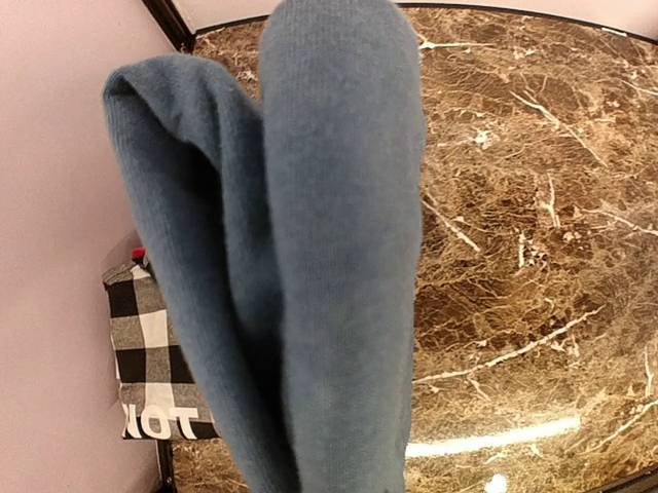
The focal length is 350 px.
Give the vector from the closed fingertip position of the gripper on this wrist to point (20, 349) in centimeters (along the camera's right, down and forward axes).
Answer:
(-26.5, 3.5, 12.9)

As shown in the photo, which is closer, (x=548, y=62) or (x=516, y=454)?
(x=516, y=454)

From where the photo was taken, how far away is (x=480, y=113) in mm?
395

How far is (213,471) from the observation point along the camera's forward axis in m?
0.349

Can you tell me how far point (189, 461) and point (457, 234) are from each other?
415 millimetres

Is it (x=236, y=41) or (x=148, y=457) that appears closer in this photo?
(x=148, y=457)

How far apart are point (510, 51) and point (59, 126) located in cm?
58.5

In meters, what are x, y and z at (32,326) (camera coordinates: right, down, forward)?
(-0.261, 0.071, 0.240)

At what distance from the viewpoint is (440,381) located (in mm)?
342

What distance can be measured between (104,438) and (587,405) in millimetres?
563

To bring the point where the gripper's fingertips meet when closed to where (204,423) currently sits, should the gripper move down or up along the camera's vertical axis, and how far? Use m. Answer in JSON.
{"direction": "down", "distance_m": 0.100}

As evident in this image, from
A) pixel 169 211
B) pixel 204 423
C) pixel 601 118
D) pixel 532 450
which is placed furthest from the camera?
pixel 601 118

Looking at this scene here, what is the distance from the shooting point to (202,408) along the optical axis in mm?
274

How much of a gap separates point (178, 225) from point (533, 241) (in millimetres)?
401

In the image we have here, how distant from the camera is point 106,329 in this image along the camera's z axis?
34.4cm

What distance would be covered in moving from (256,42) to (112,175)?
0.925 feet

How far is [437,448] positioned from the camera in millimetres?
326

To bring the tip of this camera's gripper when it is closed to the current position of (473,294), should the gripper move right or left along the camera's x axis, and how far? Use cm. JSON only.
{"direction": "right", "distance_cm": 16.3}

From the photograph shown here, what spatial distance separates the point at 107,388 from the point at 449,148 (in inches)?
19.30

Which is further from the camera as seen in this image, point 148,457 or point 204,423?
point 148,457

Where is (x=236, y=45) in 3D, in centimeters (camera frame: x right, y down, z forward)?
(-12.6, -30.6, 46.4)

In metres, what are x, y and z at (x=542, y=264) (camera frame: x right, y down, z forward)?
(0.255, 0.019, 0.350)

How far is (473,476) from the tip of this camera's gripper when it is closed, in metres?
0.343

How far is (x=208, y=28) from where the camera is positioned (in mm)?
491

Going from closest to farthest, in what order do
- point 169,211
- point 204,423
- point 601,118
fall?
point 169,211, point 204,423, point 601,118

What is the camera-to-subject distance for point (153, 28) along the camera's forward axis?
0.442 meters

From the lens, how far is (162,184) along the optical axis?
60 millimetres
